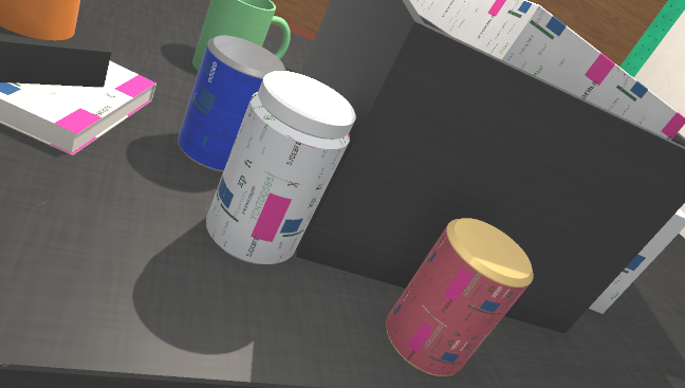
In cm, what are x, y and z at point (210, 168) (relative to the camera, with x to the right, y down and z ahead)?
(-12.4, -2.4, 52.8)

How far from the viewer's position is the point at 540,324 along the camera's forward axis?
1.798ft

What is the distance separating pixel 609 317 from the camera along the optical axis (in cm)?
63.0

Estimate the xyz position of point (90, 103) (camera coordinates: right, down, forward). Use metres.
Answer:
(-0.222, -0.080, 0.499)

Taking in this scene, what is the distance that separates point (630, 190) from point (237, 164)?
332 mm

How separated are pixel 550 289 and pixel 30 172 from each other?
0.46 m

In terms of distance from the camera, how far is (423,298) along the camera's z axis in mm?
406

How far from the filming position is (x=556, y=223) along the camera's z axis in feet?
1.56

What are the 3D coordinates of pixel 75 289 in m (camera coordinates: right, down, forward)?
(-0.170, 0.061, 0.357)

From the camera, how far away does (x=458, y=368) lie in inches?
16.80

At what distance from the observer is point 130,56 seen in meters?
0.65

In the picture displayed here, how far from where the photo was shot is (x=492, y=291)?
0.38 metres

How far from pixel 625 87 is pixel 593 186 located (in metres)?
0.09

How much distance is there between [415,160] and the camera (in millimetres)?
432

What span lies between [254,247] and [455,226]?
0.16 m

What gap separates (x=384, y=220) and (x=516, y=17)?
195 millimetres

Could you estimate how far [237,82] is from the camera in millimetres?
483
